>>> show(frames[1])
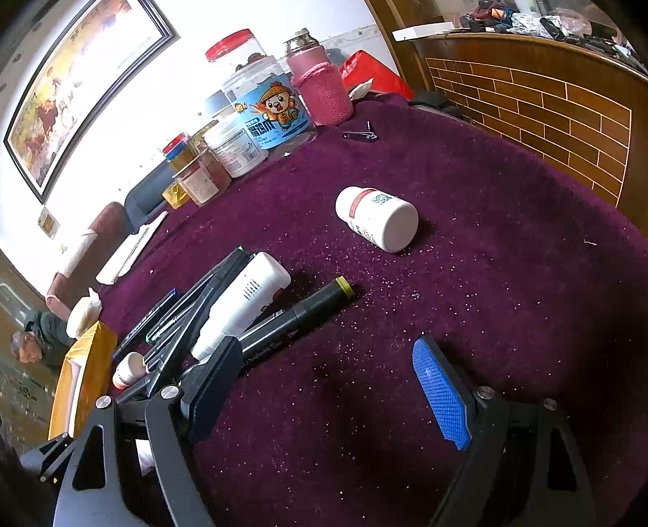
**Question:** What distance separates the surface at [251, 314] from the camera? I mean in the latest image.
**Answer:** 16.3 cm.

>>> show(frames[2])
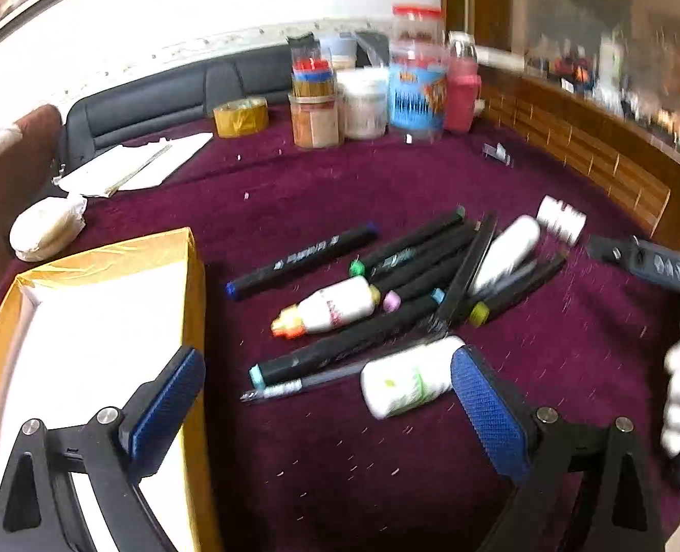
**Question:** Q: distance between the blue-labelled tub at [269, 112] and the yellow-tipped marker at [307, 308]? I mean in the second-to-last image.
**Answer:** The distance is about 31.2 cm.

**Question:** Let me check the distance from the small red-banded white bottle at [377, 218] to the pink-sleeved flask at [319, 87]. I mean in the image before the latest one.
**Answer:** About 31.7 cm apart.

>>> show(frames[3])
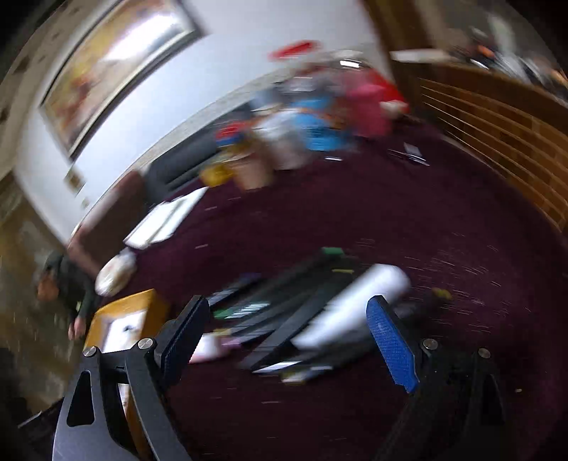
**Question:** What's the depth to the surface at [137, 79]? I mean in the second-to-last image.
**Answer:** Close to 110.1 cm.

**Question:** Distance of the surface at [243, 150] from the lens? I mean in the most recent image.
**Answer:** The camera is 37.6 cm from the surface at [243, 150].

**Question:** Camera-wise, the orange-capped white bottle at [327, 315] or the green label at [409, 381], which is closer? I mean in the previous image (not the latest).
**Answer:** Closer: the green label

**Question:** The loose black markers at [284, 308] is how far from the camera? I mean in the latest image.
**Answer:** Somewhere near 20.0 cm.

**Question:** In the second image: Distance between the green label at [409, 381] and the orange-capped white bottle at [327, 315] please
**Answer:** I'd say 7.2 cm.

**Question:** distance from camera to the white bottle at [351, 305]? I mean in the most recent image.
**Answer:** I'd say 16.4 cm.

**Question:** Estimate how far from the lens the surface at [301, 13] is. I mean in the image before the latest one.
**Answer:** The surface at [301, 13] sits about 120.9 cm away.

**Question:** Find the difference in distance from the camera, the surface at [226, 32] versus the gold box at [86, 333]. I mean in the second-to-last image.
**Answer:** Looks like 97.0 cm.

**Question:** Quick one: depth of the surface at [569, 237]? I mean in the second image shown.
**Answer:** 27.8 cm, roughly.

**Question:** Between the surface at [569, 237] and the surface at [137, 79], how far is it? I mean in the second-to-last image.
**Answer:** I get 176.3 cm.

